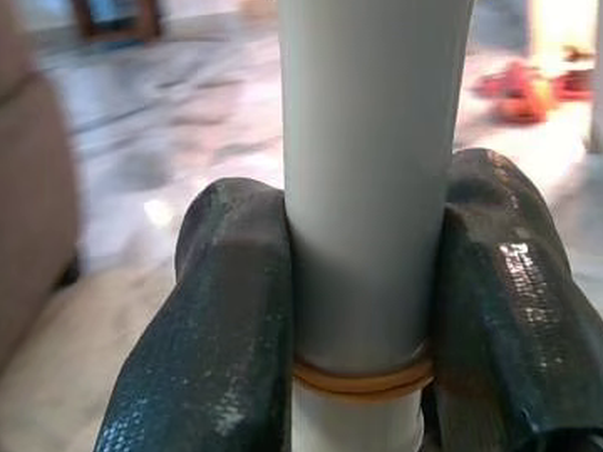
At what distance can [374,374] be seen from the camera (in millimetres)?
90

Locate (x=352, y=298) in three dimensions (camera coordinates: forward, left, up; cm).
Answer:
(8.3, -0.6, -0.9)

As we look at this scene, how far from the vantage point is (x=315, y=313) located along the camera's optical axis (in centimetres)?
8.5

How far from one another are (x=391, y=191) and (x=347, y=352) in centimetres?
2.2

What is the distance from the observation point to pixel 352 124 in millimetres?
73

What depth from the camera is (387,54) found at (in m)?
0.068

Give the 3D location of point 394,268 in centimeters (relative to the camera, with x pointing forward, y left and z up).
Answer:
(8.3, -1.1, -0.5)

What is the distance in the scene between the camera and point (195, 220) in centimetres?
9.6

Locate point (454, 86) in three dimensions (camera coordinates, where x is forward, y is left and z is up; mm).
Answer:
(76, -17, 16)

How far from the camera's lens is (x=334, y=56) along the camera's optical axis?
69 millimetres

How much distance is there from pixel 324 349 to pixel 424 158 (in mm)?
28

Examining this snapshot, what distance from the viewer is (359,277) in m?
0.082

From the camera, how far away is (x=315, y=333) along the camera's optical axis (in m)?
0.087

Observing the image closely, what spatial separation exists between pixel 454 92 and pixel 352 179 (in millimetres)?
16

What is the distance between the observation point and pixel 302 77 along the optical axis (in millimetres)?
73
